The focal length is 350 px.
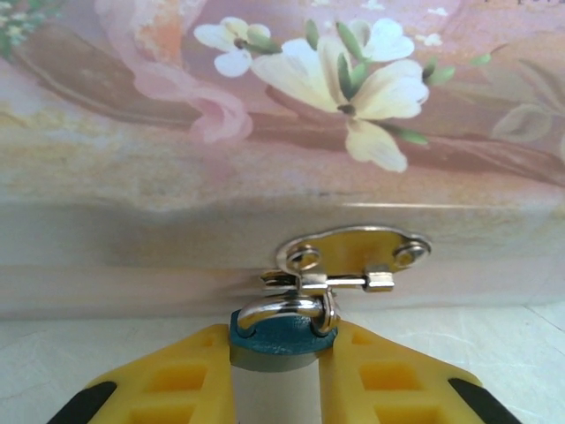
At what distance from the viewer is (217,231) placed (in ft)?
0.211

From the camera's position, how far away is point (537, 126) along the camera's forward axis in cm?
7.8

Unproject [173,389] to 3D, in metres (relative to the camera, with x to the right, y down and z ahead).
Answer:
(-0.022, 0.037, 0.072)

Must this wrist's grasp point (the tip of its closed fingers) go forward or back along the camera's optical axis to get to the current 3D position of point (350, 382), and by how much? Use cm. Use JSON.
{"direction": "back", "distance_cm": 3.0}

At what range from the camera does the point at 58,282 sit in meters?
0.087

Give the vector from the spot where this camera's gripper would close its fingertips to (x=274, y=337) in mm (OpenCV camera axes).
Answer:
(-1, -6, -13)

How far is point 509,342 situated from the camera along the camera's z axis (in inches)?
5.04

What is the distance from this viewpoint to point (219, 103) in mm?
71

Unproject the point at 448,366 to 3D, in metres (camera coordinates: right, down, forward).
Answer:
(0.034, 0.030, 0.068)

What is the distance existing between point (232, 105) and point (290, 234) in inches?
1.14

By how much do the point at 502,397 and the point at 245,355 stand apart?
0.098 metres

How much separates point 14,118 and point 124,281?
4.4 centimetres

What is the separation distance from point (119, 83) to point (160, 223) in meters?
0.033

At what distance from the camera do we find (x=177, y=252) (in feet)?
0.225

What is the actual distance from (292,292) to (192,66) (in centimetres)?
5.4

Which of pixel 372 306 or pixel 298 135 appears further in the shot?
pixel 372 306

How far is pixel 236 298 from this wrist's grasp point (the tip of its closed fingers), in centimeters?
1.8

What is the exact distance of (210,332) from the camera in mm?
84

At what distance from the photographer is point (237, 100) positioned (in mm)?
72

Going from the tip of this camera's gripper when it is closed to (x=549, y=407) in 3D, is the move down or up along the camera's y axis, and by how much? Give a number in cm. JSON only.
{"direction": "down", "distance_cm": 3.3}

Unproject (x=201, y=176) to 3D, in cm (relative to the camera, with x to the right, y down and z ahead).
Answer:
(-1.4, -0.7, 6.2)

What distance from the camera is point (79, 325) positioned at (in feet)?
0.366

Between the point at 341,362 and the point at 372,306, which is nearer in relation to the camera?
the point at 341,362
